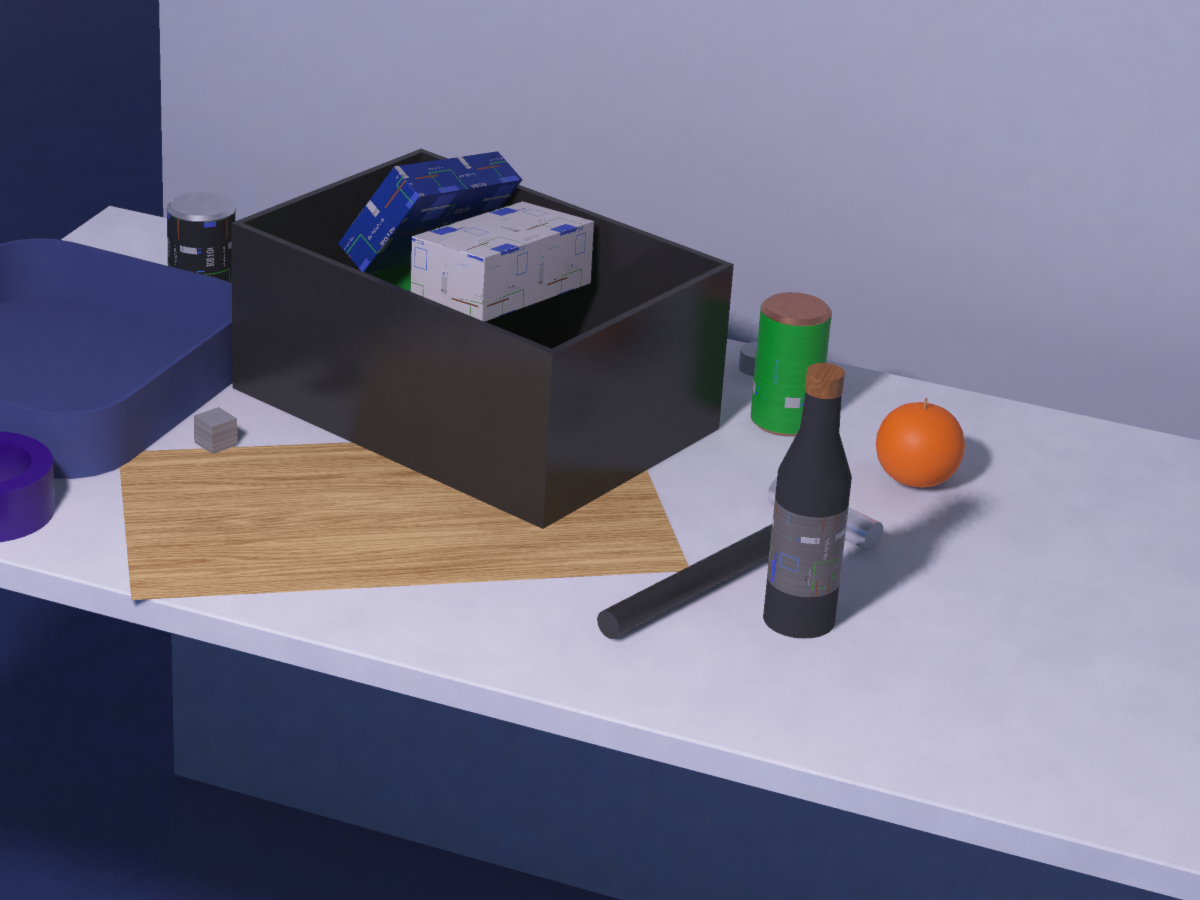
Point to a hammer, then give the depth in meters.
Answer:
(715, 573), 2.287 meters

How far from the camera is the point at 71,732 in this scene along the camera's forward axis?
351.2 centimetres

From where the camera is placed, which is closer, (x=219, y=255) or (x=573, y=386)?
(x=573, y=386)

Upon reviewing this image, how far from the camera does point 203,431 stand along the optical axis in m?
2.456

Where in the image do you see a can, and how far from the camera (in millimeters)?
[787, 358], 2510 millimeters

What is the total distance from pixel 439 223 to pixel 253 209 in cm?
55.6

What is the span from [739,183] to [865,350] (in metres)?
0.219

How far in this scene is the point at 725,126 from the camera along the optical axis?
2.784m

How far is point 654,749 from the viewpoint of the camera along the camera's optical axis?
6.948 ft

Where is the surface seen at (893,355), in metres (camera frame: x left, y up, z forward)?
(-0.305, 0.098, 2.828)

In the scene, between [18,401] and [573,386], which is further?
[18,401]

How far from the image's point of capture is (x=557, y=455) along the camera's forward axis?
2351 mm

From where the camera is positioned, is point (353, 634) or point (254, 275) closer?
point (353, 634)

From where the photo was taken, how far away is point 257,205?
9.941 feet

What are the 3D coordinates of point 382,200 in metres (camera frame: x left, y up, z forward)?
(0.198, 0.227, 2.477)

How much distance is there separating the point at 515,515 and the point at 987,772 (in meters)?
0.514

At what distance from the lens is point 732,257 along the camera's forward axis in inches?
112.05

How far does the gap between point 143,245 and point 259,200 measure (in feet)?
0.705

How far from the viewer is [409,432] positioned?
243.8 centimetres
